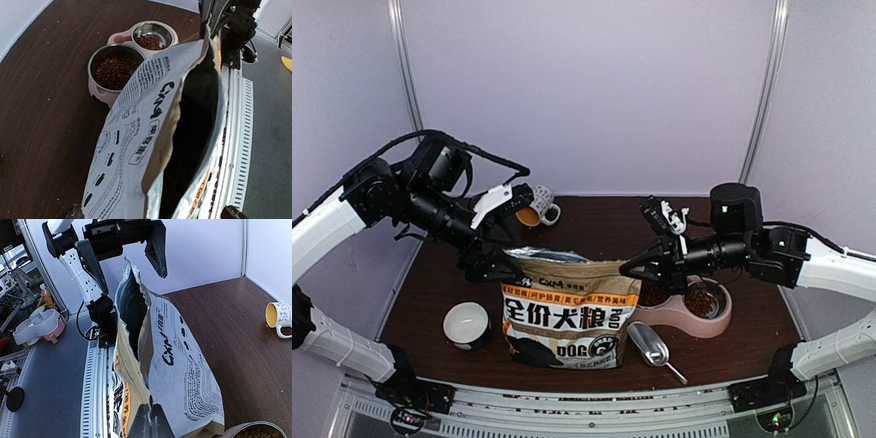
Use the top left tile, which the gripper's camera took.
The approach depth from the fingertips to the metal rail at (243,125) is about 33.7 cm.
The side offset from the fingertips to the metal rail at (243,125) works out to 24.1 cm to the right.
